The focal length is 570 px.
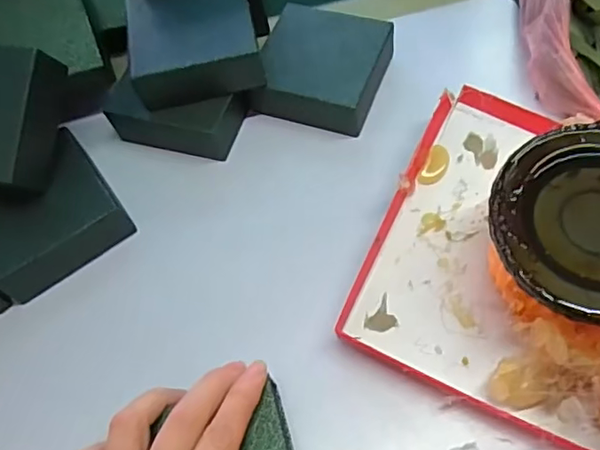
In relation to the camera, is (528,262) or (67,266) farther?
(67,266)

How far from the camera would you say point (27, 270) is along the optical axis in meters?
0.390

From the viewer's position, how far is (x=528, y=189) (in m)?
0.308

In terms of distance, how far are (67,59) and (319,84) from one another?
180mm

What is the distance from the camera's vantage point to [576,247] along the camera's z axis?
0.296 m

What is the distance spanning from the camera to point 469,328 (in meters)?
0.352

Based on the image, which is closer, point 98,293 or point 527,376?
point 527,376

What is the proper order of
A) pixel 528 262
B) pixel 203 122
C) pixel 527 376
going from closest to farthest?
pixel 528 262, pixel 527 376, pixel 203 122

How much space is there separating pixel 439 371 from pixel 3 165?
11.91 inches

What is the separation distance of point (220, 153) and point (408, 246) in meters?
0.161

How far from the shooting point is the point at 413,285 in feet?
1.202

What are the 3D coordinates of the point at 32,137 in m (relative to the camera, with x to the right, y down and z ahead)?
(-0.175, -0.058, 0.388)

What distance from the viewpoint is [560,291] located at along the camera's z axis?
27.9 cm

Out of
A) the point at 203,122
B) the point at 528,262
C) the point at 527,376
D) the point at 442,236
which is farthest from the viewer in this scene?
the point at 203,122

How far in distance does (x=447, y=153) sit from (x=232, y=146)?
0.551ft

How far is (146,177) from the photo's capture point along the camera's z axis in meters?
0.443

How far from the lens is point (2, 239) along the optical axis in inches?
15.34

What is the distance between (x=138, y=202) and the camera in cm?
43.4

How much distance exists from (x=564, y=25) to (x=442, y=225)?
175 millimetres

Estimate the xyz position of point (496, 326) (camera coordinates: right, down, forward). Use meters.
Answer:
(0.125, 0.064, 0.349)

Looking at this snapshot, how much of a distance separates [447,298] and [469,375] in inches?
1.98

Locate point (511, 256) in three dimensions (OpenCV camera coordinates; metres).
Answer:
(0.112, 0.016, 0.291)

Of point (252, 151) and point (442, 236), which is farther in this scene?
point (252, 151)
